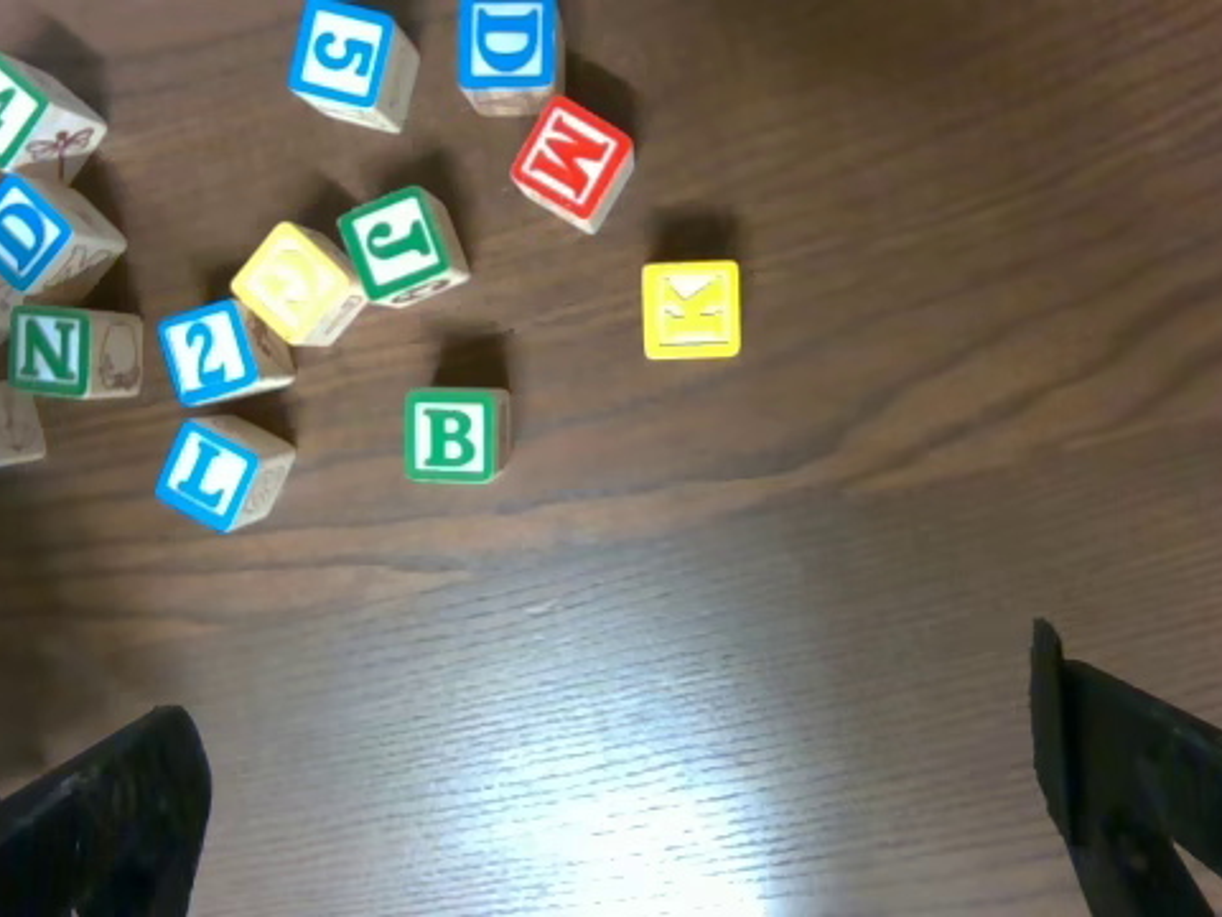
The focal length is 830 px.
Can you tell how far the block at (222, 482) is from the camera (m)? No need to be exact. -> Roughly 0.28 m.
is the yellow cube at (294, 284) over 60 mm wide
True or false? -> false
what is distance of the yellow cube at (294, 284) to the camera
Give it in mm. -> Approximately 273 mm.
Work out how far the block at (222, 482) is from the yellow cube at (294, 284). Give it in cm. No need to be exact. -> Just about 7 cm.
